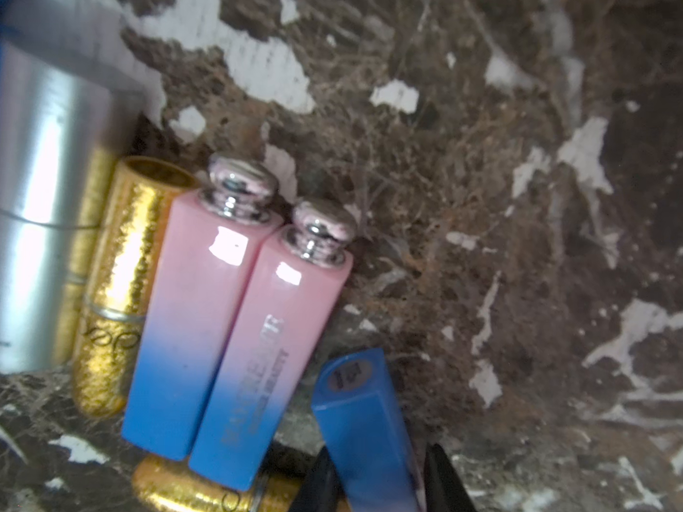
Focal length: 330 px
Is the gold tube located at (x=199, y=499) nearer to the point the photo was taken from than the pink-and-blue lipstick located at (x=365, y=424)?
No.
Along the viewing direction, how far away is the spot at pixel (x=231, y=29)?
8.0 cm.
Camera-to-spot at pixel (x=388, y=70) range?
7.6 cm.
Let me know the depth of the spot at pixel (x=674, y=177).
7.1 cm.
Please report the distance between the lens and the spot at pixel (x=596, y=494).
10.2 cm.
